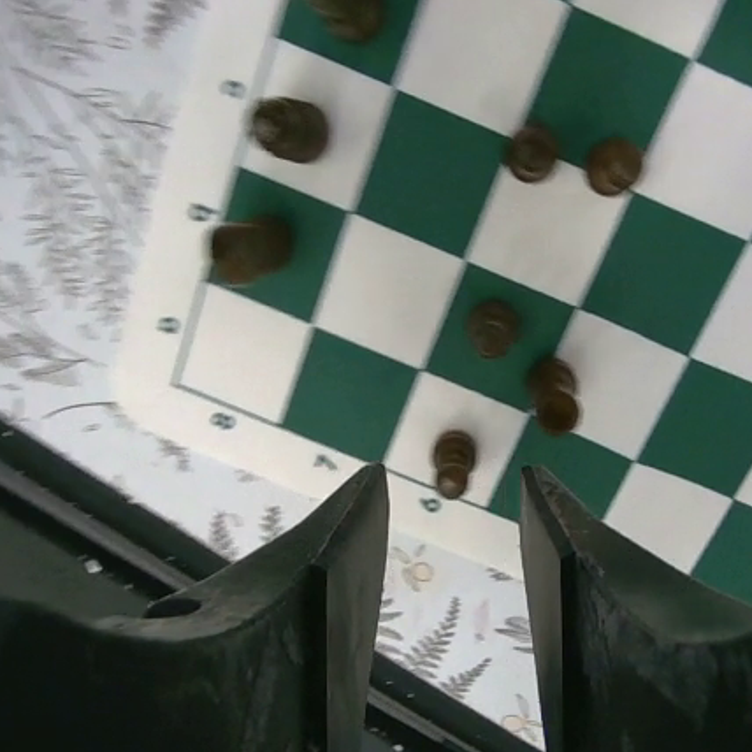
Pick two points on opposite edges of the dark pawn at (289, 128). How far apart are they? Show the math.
True span ≈ 1.5 cm
Opposite edges: (289, 99), (289, 159)
Apparent span = 159 - 99 = 60 px
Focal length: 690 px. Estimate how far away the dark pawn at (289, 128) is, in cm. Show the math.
Depth = focal length · true span / apparent span = 690 · 1.5 / 60 = 17.2 cm
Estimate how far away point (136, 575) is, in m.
0.25
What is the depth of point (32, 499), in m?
0.25
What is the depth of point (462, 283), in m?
0.21
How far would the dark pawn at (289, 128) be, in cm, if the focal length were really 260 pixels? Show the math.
Depth = focal length · true span / apparent span = 260 · 1.5 / 60 = 6.5 cm
